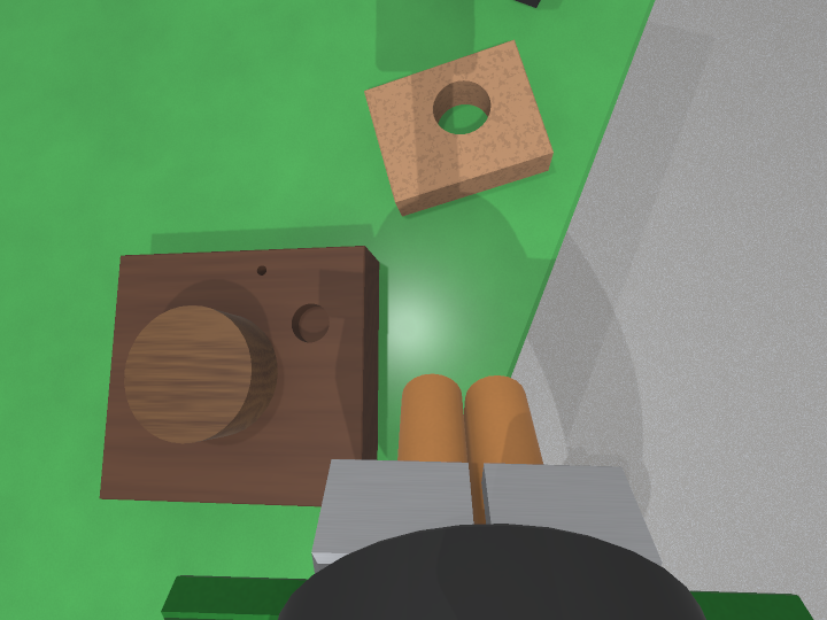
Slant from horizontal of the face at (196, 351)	0 degrees
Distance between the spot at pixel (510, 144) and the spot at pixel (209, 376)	14 cm
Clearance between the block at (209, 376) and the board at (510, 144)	2 cm
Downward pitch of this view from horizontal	78 degrees
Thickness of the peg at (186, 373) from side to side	5 cm
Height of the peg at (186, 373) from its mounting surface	2 cm
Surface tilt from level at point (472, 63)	0 degrees
